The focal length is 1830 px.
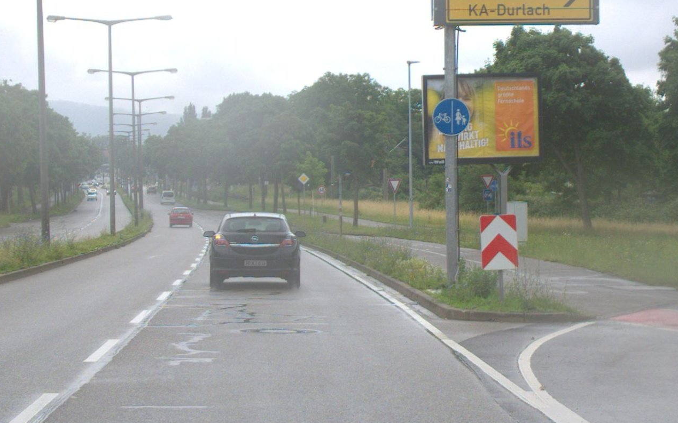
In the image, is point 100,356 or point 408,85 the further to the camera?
point 408,85

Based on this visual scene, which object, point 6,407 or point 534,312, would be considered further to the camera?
point 534,312

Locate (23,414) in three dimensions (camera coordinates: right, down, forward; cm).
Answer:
(-229, 146, 1320)

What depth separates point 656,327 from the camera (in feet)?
80.5

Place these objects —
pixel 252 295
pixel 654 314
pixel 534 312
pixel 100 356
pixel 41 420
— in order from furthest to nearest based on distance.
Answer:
pixel 252 295 > pixel 654 314 > pixel 534 312 > pixel 100 356 > pixel 41 420

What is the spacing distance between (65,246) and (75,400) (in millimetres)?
33031

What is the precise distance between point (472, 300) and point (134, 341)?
697cm

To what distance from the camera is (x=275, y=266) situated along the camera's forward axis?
108 feet

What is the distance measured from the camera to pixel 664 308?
1109 inches

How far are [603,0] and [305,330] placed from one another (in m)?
9.17

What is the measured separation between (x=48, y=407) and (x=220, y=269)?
19149mm

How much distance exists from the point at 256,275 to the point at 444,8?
6.85 meters

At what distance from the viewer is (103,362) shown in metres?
17.4

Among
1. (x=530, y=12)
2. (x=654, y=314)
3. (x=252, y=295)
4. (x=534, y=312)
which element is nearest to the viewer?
(x=534, y=312)

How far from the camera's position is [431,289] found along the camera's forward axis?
30.9 m

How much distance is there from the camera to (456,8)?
2887cm

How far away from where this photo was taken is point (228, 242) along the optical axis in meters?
33.1

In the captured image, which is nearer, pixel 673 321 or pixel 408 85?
pixel 673 321

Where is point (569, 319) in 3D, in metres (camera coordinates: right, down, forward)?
(3.12, 1.46, 24.86)

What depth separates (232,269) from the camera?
33.0 metres

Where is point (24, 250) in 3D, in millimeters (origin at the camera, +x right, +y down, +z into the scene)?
(-6653, 815, 38528)

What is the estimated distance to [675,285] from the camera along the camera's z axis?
34086 millimetres

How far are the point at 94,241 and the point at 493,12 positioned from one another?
30.6 meters
